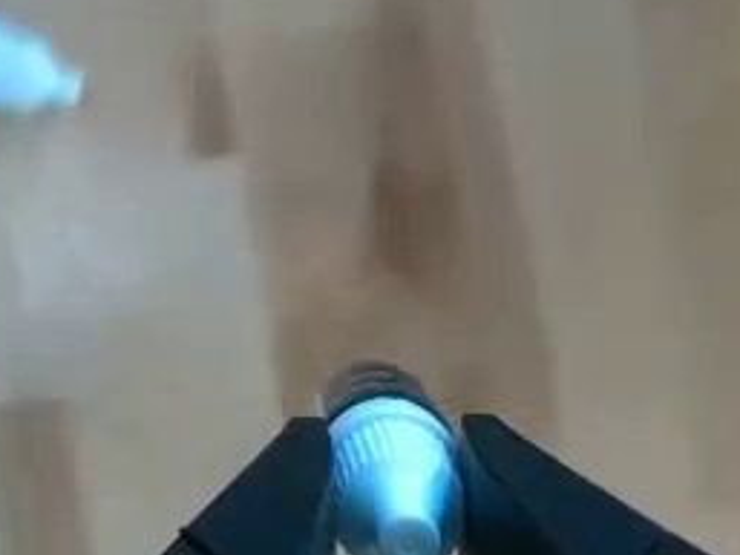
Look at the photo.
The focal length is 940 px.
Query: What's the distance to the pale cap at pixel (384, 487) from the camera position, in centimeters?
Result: 9.6 cm.
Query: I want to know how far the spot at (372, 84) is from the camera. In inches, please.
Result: 7.8 in.
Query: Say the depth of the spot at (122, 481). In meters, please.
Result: 0.192 m.
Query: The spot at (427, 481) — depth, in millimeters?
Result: 97 mm.
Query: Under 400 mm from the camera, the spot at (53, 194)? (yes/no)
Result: Yes.
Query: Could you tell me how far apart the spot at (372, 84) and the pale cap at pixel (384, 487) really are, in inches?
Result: 4.7 in.
